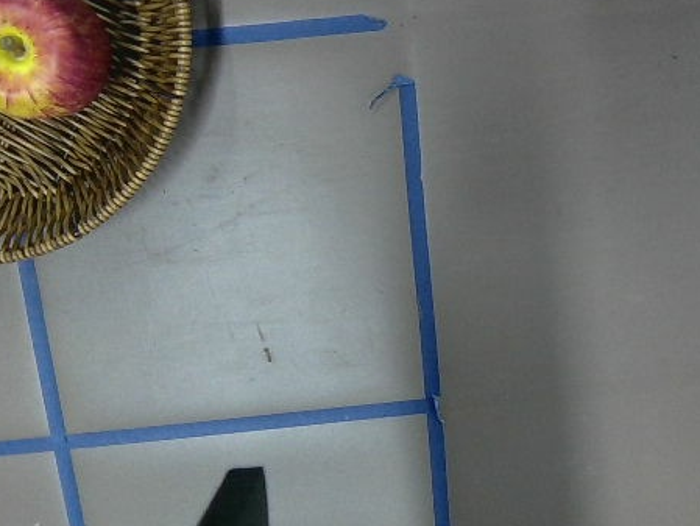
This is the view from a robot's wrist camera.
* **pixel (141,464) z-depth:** 18.6 inches.
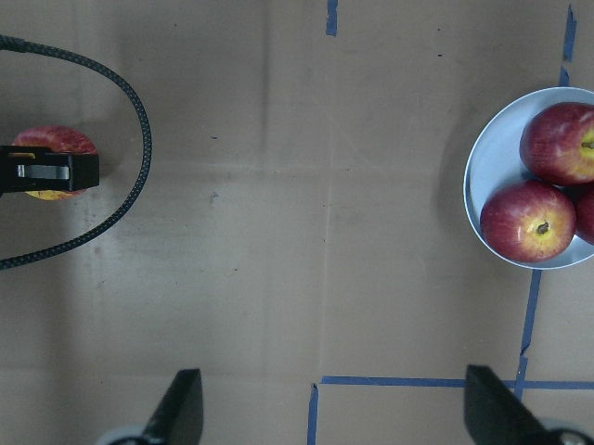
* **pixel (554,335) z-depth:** 19.1 inches.
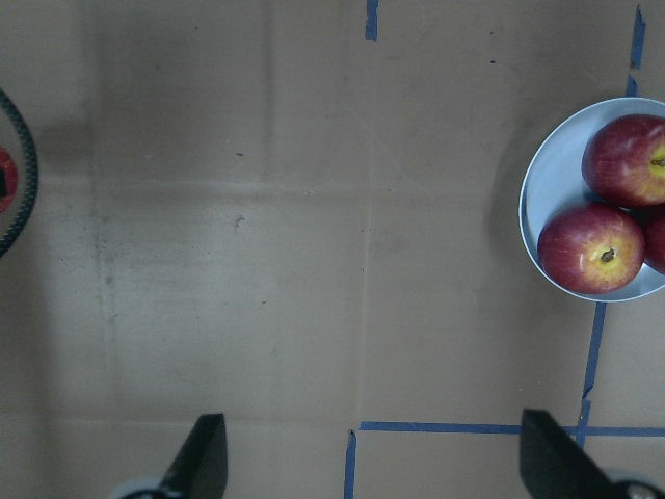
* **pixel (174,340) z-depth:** 18.7 inches.
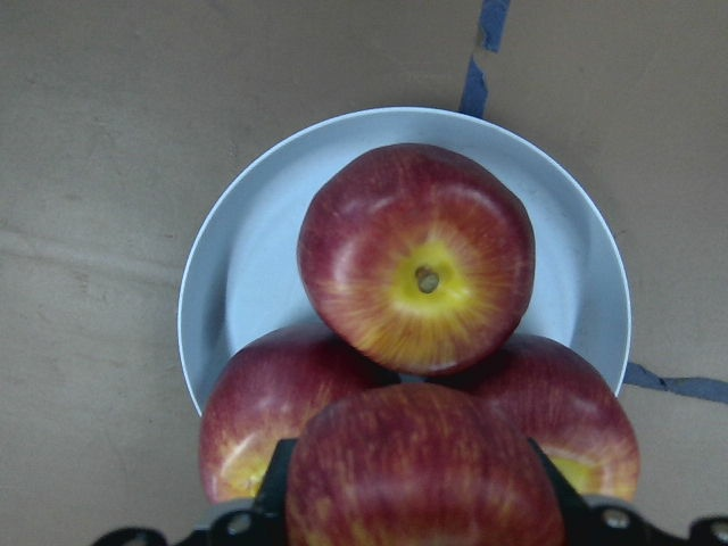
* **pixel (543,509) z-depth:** 4.3 inches.
